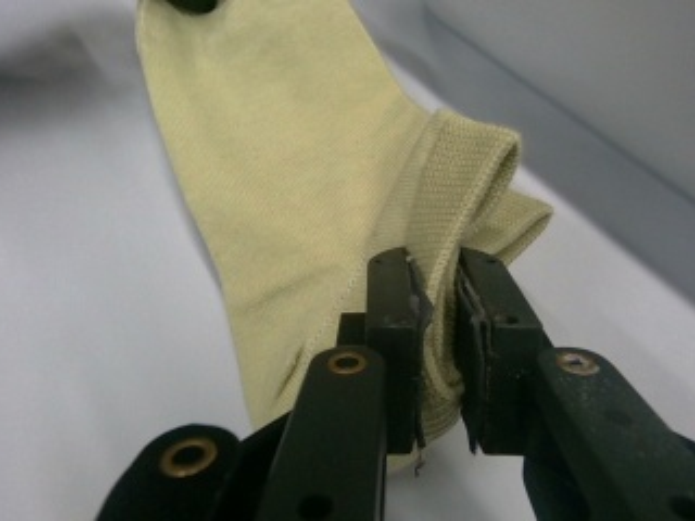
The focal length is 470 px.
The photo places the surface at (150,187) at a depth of twenty centimetres.
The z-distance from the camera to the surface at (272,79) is eighteen centimetres.
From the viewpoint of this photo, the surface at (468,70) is nineteen centimetres away.
